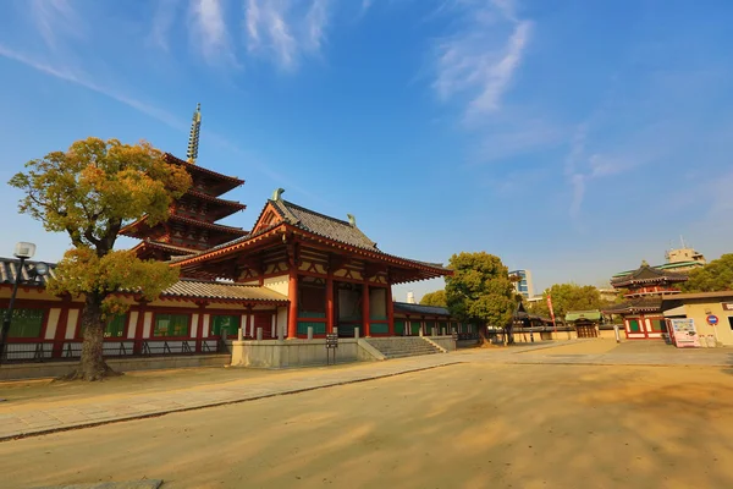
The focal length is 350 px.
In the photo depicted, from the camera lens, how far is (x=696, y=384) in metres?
8.30

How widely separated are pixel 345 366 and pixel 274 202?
10.6 meters

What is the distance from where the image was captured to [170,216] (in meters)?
25.8

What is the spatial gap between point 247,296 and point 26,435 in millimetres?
11349

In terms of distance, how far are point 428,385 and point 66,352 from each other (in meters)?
13.7

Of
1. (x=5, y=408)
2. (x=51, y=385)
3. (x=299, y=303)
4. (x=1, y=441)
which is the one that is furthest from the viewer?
(x=299, y=303)

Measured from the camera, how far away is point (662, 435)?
4723 mm

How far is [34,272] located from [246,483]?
13.9 m

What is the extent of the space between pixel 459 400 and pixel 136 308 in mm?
14180

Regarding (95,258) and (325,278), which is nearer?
(95,258)

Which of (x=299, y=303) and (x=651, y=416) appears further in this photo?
(x=299, y=303)

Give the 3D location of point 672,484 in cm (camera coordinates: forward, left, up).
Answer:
(331, -290, -227)

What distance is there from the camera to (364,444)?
4645mm

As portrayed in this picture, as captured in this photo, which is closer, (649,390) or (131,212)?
(649,390)

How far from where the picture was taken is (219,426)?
5672 millimetres

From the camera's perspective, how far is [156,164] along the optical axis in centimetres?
1274

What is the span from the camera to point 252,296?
1669 cm

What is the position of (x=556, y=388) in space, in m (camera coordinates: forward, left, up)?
(8.52, -4.63, -3.50)

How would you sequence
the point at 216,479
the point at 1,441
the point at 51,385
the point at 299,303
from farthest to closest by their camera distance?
the point at 299,303, the point at 51,385, the point at 1,441, the point at 216,479

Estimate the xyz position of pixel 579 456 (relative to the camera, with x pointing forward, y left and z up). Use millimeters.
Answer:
(4090, -2495, -2480)

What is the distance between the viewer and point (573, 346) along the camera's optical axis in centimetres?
2795

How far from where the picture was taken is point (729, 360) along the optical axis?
42.2 ft

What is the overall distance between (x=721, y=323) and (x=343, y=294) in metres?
23.0
